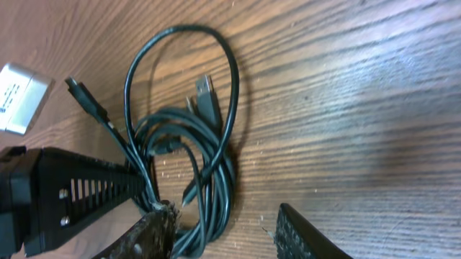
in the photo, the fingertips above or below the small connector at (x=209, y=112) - Below
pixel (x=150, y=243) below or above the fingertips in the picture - Below
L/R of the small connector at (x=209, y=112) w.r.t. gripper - Left
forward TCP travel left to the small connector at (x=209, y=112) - 3.5 inches
